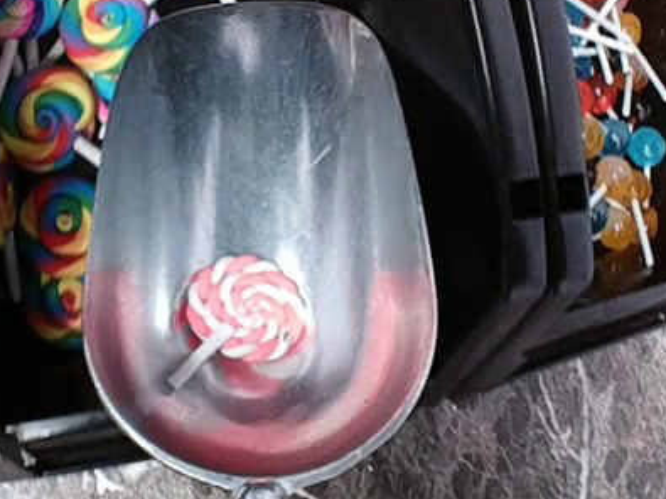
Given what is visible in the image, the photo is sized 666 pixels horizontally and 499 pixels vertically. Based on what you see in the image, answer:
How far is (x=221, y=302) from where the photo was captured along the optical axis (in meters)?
0.094

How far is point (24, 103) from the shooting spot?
125 mm

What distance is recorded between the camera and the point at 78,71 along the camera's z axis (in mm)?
129

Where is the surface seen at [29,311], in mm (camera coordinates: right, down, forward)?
(-78, 17, 135)

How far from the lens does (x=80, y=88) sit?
5.07 inches

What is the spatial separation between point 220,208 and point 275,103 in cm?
2.2

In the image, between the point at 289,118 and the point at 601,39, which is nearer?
the point at 289,118

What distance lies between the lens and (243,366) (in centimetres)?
9.2

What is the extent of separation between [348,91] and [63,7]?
0.080m

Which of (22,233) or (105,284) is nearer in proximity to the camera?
(105,284)

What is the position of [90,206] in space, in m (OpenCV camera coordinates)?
(-0.061, -0.011, 0.136)

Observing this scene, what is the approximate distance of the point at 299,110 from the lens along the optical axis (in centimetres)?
10.3

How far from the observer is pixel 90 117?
0.131 m

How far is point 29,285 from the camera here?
5.28 inches

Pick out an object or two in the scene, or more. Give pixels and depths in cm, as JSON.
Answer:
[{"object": "metal scoop", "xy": [253, 164], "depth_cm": 10.1}]

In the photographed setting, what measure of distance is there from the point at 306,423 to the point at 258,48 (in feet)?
0.224

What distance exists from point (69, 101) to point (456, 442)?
6.81 inches

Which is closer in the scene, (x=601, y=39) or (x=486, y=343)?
(x=486, y=343)
